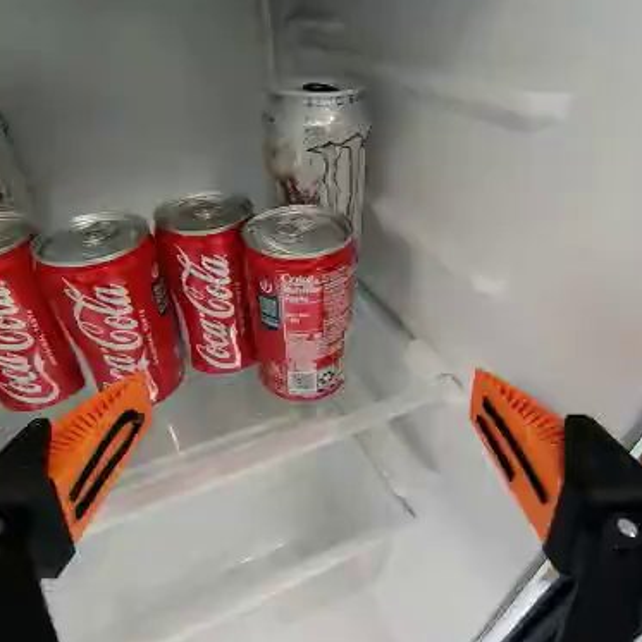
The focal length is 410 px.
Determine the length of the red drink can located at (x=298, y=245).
10.9 cm.
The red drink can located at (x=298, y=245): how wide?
Approximately 5.3 cm.
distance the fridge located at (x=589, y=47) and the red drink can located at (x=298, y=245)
Around 13.2 cm, point to point.
